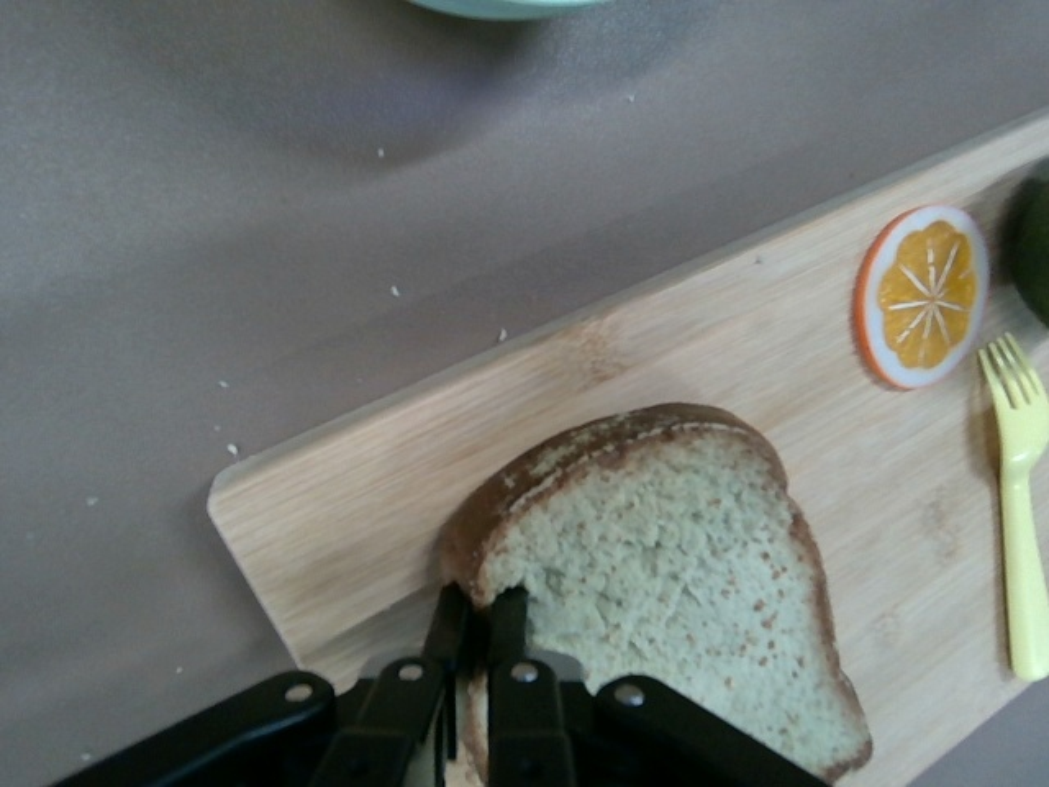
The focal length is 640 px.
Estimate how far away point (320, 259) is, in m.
0.152
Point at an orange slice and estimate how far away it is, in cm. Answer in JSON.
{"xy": [923, 274], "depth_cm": 20.0}
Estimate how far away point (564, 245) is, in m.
0.173
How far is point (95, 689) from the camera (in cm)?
15.1
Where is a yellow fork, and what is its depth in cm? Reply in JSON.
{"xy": [1018, 392], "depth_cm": 22.2}
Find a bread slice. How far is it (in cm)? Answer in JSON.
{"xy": [658, 541], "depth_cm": 15.9}
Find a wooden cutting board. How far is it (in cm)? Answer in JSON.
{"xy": [330, 517], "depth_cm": 15.3}
